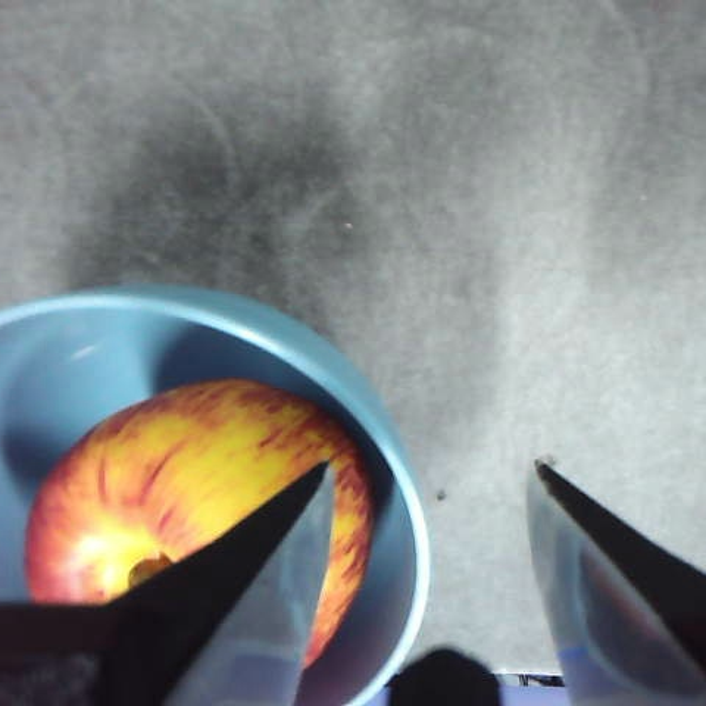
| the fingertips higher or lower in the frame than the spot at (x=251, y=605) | higher |
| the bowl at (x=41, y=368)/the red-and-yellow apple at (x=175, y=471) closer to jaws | red-and-yellow apple |
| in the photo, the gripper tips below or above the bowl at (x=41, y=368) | below |
